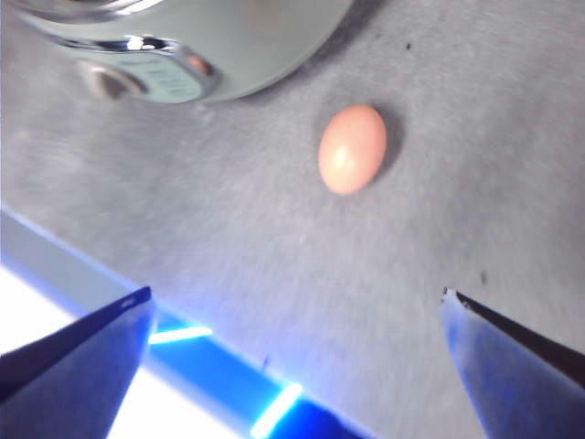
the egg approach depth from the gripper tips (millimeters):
147
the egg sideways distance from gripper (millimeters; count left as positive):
-34
